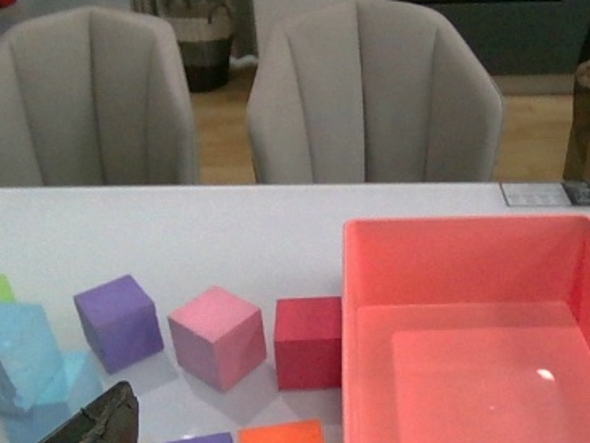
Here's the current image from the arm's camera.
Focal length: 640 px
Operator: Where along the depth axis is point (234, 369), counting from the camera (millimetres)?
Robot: About 584 millimetres.
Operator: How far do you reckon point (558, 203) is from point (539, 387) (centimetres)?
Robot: It's about 37.8 centimetres.
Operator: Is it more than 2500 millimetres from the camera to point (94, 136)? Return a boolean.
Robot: false
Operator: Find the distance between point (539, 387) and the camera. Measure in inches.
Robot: Point (539, 387) sits about 21.8 inches away.
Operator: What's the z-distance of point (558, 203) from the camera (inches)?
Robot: Maybe 33.8 inches.
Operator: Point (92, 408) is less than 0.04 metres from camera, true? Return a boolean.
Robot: false
